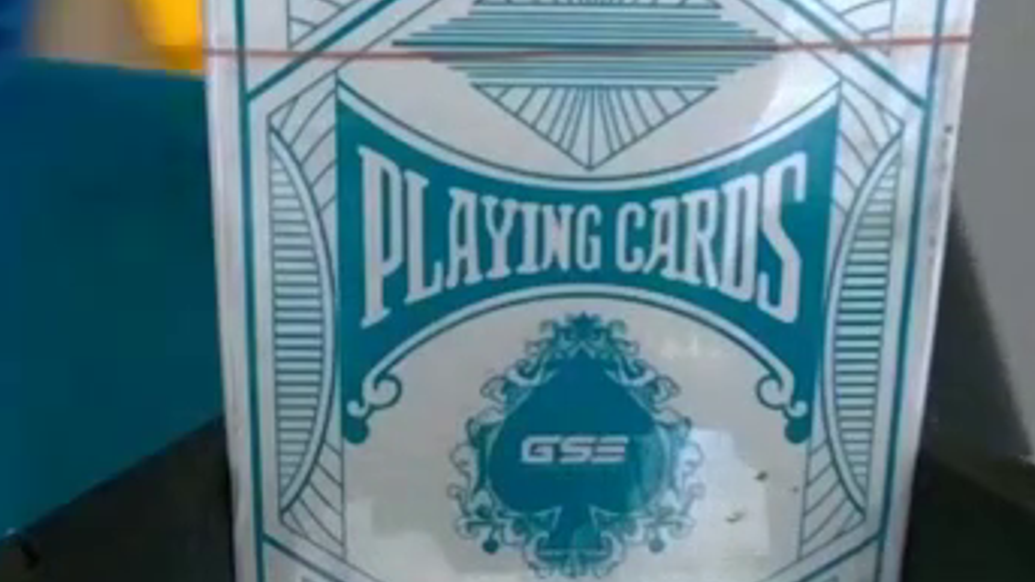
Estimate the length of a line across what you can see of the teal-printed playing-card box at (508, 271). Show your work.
Physical span ≈ 6.4 cm
Edges: (218, 267), (936, 277)
Apparent span = √((936 - 218)² + (277 - 267)²) = 718 px
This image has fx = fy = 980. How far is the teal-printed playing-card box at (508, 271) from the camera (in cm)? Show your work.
Distance = focal length × physical span / apparent span = 980 × 6.4 / 718 = 8.7 cm
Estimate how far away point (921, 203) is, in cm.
8.6
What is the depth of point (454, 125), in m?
0.084
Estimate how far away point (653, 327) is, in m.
0.088
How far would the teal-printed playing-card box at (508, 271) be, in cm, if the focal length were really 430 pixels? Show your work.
Distance = focal length × physical span / apparent span = 430 × 6.4 / 718 = 3.8 cm
